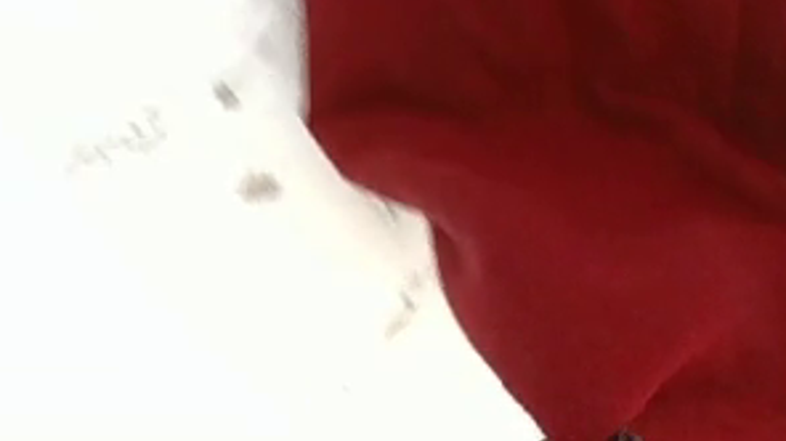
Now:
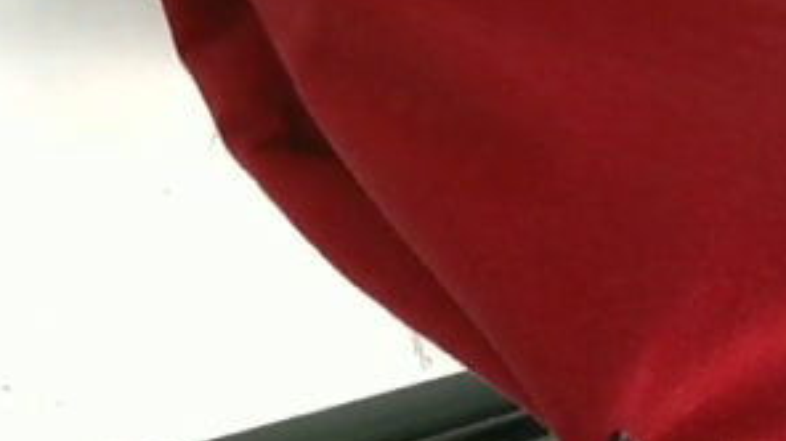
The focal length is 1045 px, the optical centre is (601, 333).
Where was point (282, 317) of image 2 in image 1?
out of view
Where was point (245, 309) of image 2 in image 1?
out of view
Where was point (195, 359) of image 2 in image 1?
out of view
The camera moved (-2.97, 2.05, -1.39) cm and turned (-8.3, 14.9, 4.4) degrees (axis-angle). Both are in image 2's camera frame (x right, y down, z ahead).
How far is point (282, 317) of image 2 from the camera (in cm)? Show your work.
Same point in image 1: out of view, so can't triangulate
Depth by eye ~ 32.0 cm
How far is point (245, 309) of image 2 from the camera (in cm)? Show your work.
Same point in image 1: out of view, so can't triangulate
Depth by eye ~ 31.2 cm
